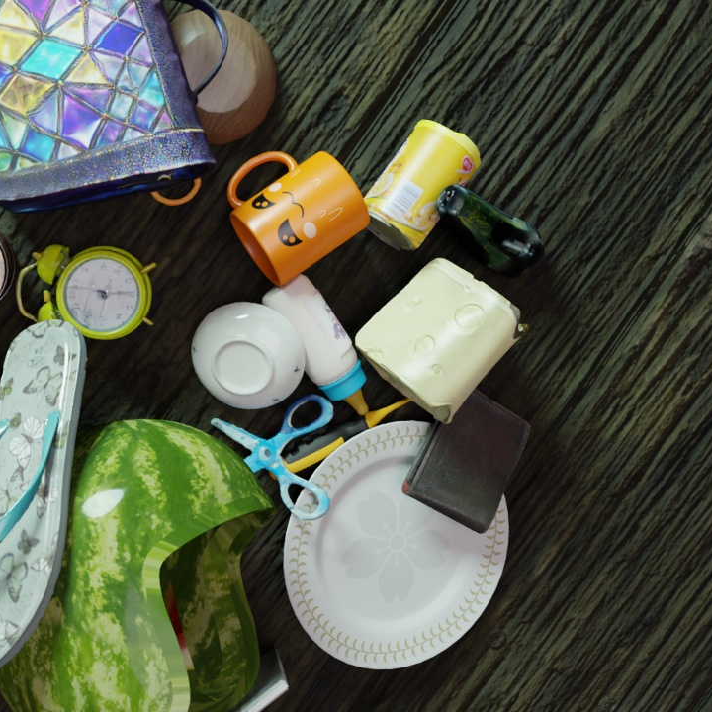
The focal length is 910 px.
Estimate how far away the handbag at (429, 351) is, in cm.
81.3
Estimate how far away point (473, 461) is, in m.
0.848
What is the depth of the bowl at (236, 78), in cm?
78.6
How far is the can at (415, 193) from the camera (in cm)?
81.6
